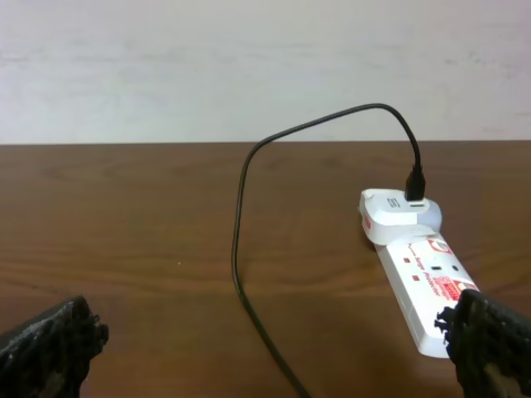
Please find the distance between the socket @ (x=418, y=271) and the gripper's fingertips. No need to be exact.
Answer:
Roughly 25 cm.
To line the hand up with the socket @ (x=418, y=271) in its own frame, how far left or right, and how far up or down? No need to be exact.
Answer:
13 cm to the right, 11 cm down.
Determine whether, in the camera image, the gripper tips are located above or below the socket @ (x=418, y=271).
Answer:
Below.
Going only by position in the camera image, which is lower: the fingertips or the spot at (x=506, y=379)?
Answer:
The spot at (x=506, y=379).
